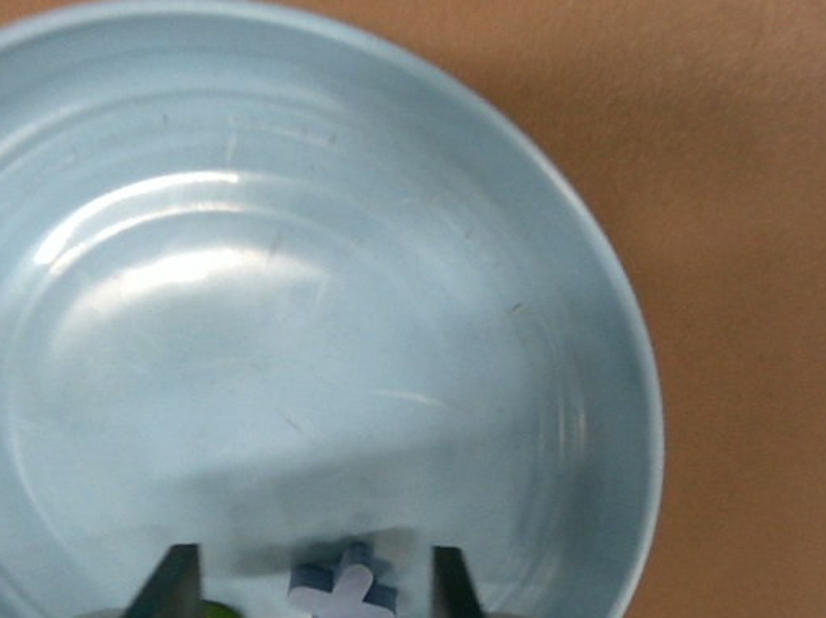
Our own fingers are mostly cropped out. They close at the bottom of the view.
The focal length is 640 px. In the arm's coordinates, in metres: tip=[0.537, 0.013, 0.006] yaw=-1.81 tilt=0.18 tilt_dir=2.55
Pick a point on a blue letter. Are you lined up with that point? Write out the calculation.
Blue letter: pixel (347, 597)
Spot straight below the gripper: (314, 596)
Error right in the picture: about 0.008 m
Error up in the picture: about 0.000 m
Picture right, in the arm's axes = (cos(yaw), sin(yaw)) = (cos(-1.81), sin(-1.81)) = (-0.237, -0.972)
Picture up, in the arm's axes = (-sin(yaw), cos(yaw)) = (0.972, -0.237)
Move = error right * picture right + error up * picture up = 0.008 * (-0.237, -0.972) + 0.000 * (0.972, -0.237) = (-0.002, -0.008) m
Goal = tip + move = (0.537, 0.013) + (-0.002, -0.008) = (0.535, 0.005) m
Length of the move = sqrt((-0.002)^2 + (-0.008)^2) = 0.008 m
Lined up (within 0.02 m)? 0.008 < 0.02, so yes
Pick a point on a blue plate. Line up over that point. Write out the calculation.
Blue plate: pixel (545, 288)
Spot straight below the gripper: (314, 596)
Error right in the picture: about 0.053 m
Error up in the picture: about 0.081 m
Picture right, in the arm's axes = (cos(yaw), sin(yaw)) = (cos(-1.81), sin(-1.81)) = (-0.237, -0.972)
Picture up, in the arm's axes = (-sin(yaw), cos(yaw)) = (0.972, -0.237)
Move = error right * picture right + error up * picture up = 0.053 * (-0.237, -0.972) + 0.081 * (0.972, -0.237) = (0.066, -0.071) m
Goal = tip + move = (0.537, 0.013) + (0.066, -0.071) = (0.603, -0.058) m
Length of the move = sqrt(0.066^2 + (-0.071)^2) = 0.097 m
Lined up to begin with (within 0.02 m)? 0.097 >= 0.02, so no
